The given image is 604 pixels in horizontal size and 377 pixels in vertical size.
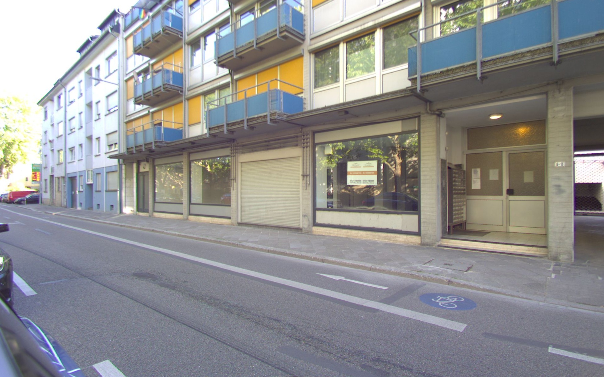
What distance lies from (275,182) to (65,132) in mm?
30314

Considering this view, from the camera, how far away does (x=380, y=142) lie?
9.96m

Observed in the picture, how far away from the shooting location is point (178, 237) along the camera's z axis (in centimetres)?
1148

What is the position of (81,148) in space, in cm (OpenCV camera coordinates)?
(-1978, -347, 2875)

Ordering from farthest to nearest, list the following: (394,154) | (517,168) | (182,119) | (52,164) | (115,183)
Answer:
(52,164) > (115,183) > (182,119) > (394,154) > (517,168)

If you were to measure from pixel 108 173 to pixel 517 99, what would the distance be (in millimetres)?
25330

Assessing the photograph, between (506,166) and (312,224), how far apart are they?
590cm

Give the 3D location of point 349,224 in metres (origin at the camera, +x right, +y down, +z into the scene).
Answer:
(1.59, 1.09, 9.56)

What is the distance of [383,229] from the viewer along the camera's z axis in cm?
880

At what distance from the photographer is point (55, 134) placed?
34867 millimetres

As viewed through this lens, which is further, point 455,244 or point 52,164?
point 52,164

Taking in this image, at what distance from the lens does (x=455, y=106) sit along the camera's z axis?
7470 mm

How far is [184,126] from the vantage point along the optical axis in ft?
52.0

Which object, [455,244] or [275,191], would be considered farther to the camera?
[275,191]

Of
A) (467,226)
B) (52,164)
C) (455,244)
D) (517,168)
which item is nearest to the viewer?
(455,244)

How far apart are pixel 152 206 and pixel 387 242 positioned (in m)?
14.7

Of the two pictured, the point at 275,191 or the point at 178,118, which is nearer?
the point at 275,191

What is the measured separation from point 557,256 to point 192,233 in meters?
10.4

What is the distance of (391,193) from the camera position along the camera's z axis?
49.0 feet

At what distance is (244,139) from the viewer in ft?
41.6

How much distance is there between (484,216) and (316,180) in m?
5.16

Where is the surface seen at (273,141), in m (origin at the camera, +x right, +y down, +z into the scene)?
(-0.89, -1.67, 11.72)

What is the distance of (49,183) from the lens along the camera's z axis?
36.6 meters
